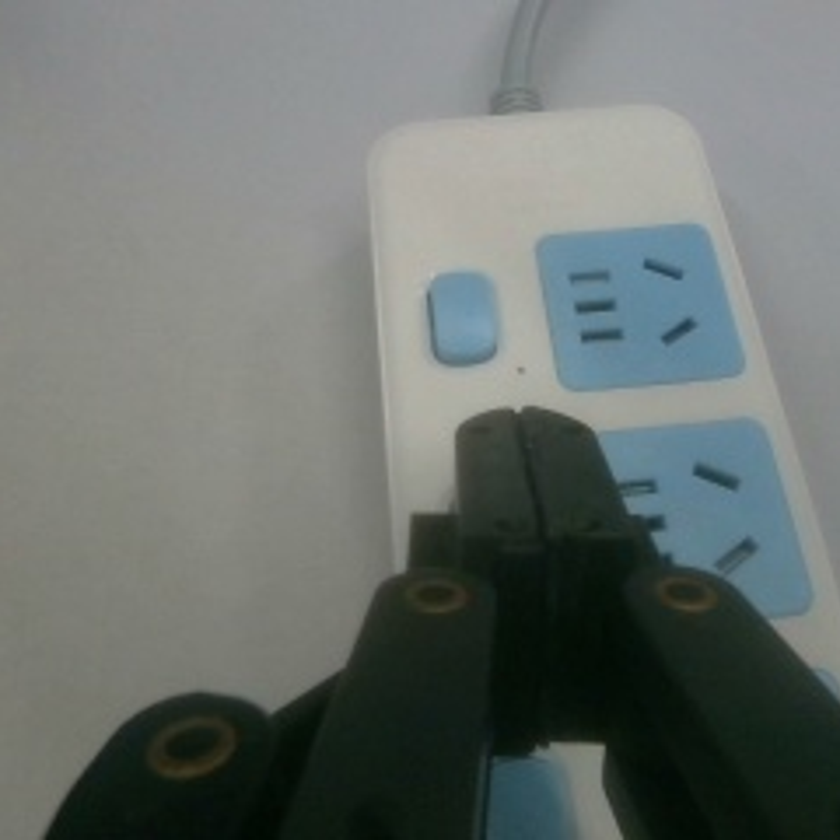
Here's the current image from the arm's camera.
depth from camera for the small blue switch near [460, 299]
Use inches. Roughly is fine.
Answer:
6 inches
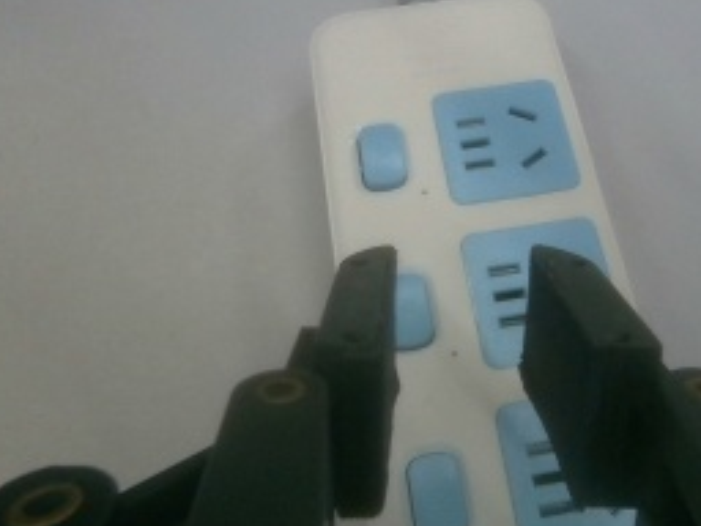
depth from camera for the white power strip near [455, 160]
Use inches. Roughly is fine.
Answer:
6 inches
